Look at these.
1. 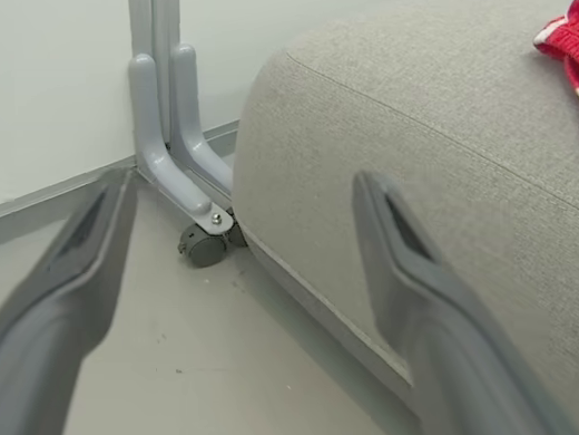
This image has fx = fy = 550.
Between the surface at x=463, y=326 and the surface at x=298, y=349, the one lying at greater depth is the surface at x=298, y=349.
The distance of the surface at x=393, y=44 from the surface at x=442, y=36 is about 4.7 centimeters.
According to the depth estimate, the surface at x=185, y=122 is 80.7 centimeters from the camera.
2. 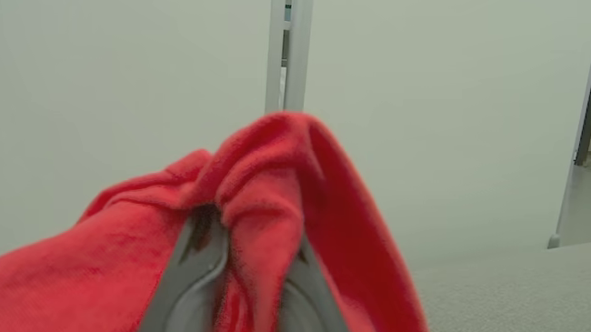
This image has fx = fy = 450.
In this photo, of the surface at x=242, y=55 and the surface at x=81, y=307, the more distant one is the surface at x=242, y=55.
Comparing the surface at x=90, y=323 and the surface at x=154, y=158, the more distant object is the surface at x=154, y=158.
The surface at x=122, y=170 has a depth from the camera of 70.2 centimeters.
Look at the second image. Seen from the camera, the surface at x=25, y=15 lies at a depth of 58.7 centimeters.
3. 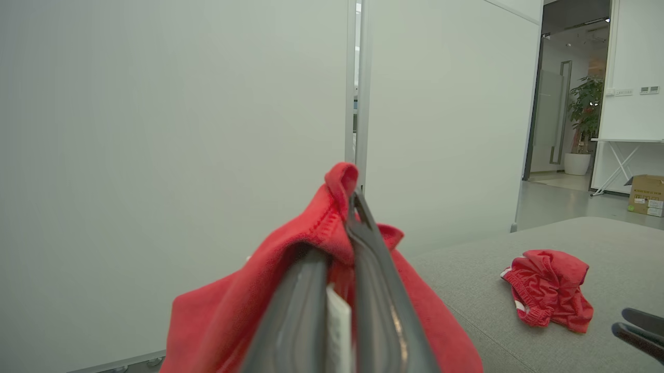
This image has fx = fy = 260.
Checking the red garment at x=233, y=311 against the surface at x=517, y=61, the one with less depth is the red garment at x=233, y=311.
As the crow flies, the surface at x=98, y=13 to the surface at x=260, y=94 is 37.5 centimeters.
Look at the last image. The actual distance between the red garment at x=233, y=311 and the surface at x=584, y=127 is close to 609.1 centimeters.
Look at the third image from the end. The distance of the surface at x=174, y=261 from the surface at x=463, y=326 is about 69.0 centimeters.
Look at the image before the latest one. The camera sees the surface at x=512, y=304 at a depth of 64.6 centimeters.
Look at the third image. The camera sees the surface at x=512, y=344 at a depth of 40.0 centimeters.
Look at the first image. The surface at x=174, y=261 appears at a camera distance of 74.4 centimeters.
